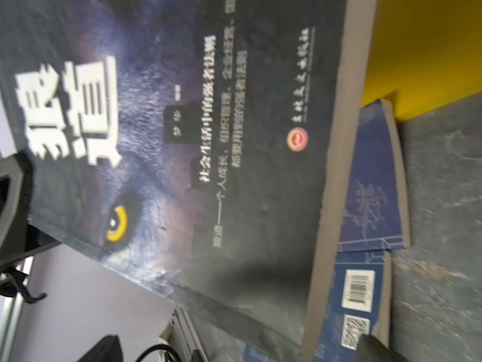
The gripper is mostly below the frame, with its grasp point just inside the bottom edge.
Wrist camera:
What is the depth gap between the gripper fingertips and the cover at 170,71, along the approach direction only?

4.5 centimeters

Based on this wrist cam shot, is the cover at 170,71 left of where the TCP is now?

yep

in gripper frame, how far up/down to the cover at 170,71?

up 8.1 centimeters

